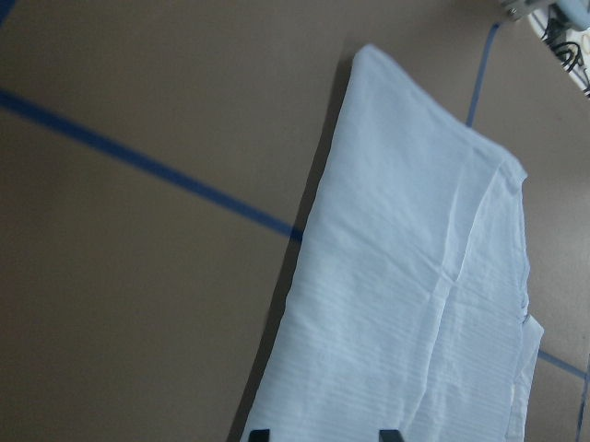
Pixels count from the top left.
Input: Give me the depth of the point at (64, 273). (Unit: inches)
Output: ~9 in
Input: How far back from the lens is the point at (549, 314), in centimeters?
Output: ~56 cm
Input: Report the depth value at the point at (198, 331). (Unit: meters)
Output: ~0.29 m
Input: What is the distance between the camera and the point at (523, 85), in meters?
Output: ~0.53 m
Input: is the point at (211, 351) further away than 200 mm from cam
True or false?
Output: True
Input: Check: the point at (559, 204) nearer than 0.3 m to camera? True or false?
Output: False
